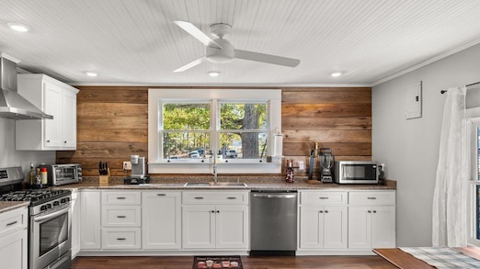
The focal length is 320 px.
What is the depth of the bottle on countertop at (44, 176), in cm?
400.8
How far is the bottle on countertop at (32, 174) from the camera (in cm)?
401.2
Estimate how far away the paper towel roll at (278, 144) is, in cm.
478.1
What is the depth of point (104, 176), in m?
4.49
